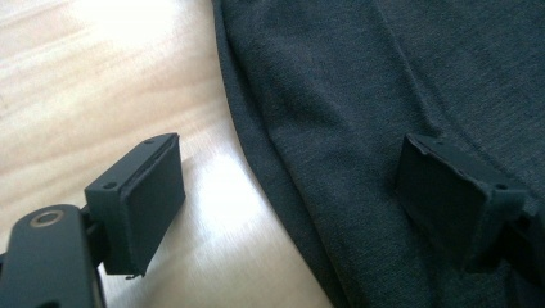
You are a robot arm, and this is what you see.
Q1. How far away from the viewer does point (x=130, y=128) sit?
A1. Around 11.1 centimetres.

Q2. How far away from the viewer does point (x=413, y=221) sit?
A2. Around 8.4 centimetres.

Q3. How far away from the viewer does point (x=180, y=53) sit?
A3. Around 12.7 centimetres.

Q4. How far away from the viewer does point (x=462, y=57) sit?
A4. Around 12.6 centimetres.

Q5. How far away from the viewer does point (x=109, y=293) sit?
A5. Around 8.8 centimetres.

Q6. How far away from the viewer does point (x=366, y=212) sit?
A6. Around 8.4 centimetres.

